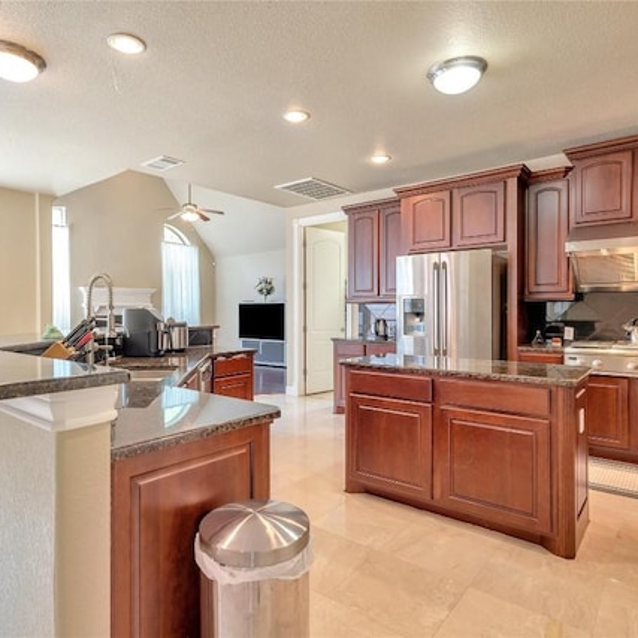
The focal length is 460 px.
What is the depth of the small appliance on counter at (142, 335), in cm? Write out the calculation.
Endpoints: (142, 307), (142, 357)
Actual span ≈ 33.7 cm
Apparent span = 357 - 307 = 50 px
Distance from the camera = focal length · actual span / apparent span = 460 · 33.7 / 50 = 310.0 cm
